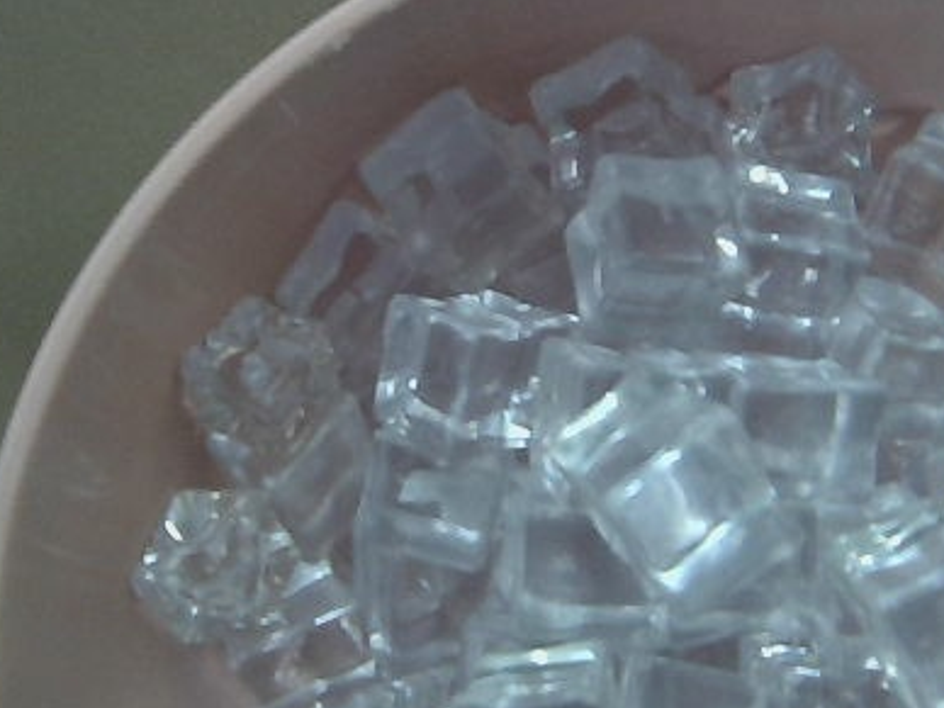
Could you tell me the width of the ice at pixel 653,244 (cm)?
2.7
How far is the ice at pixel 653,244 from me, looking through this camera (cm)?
17.5
